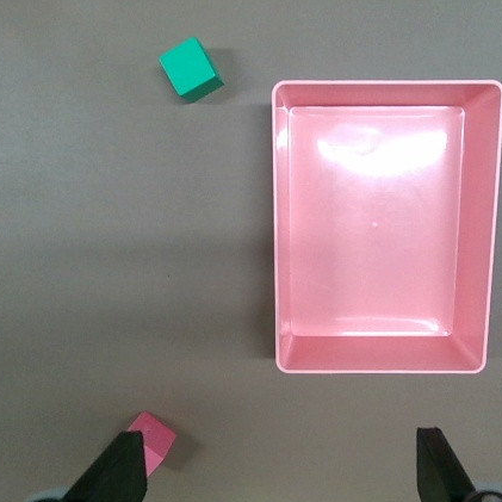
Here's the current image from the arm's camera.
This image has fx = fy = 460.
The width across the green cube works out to 0.050 m.
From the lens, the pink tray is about 0.580 m away.
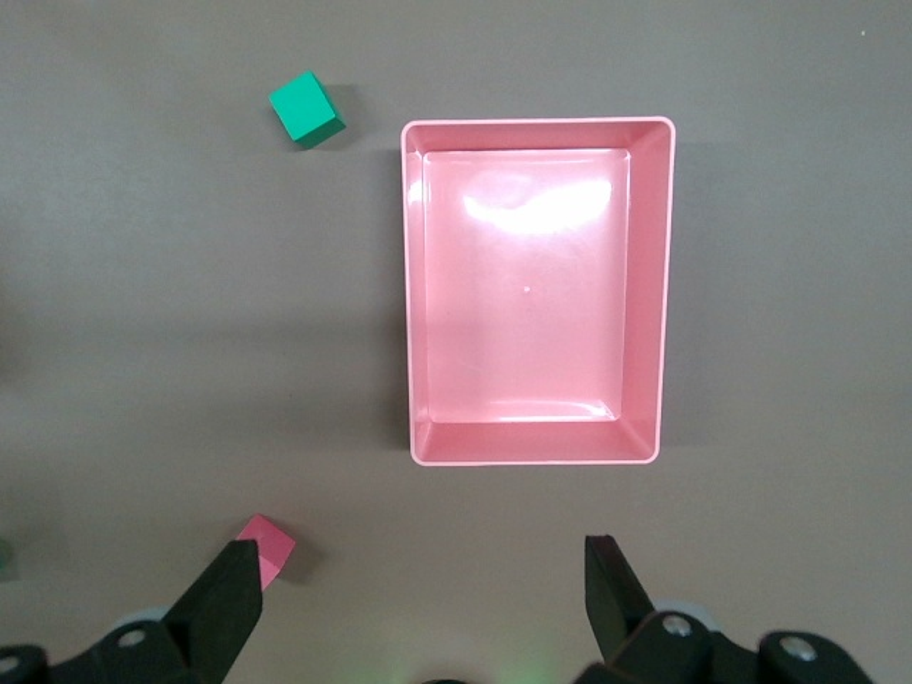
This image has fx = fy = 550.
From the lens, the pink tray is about 0.588 m away.
